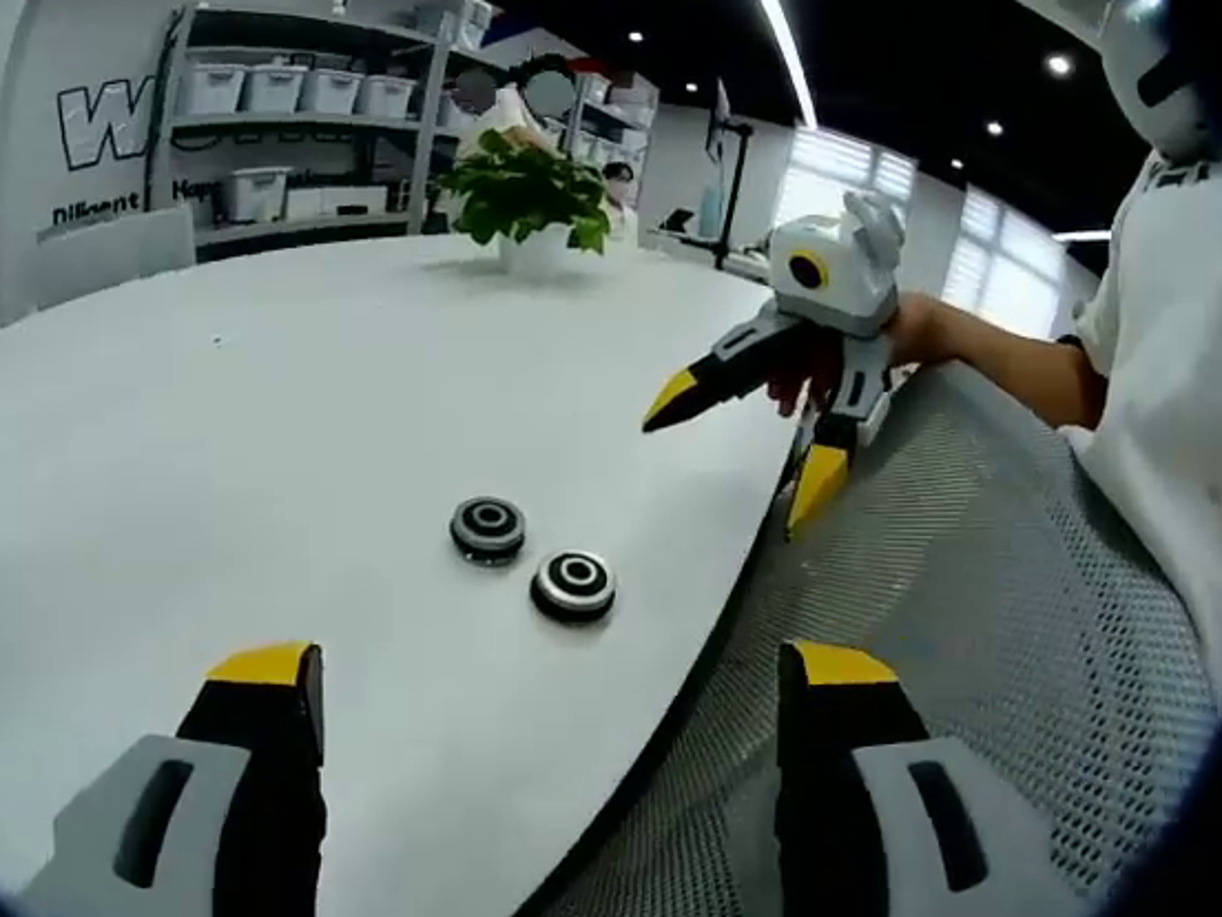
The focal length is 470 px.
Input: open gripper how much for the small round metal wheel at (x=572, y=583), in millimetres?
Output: 44 mm, roughly.
